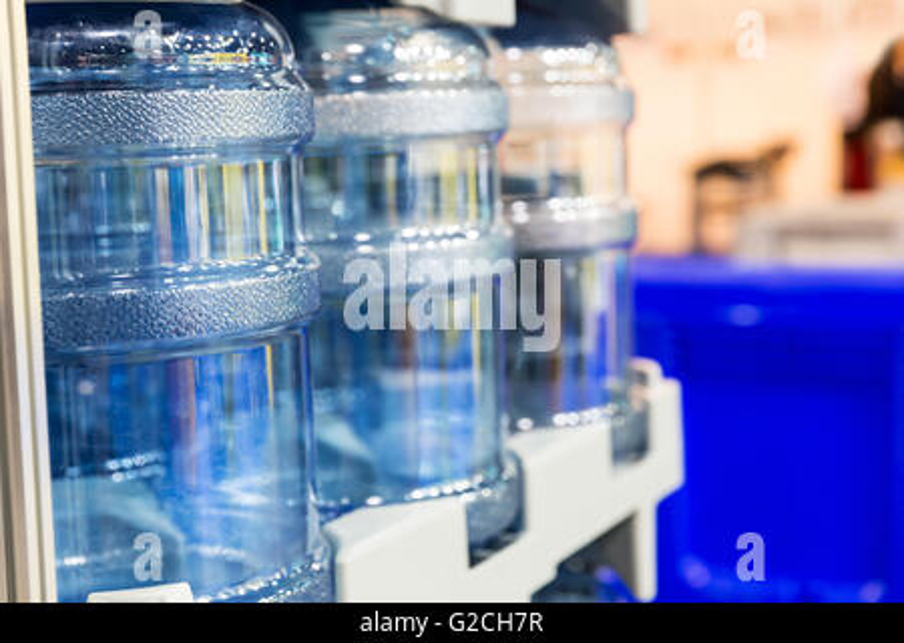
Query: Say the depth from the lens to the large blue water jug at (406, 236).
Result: about 1.58 m
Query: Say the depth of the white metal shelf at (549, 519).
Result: about 1.73 m
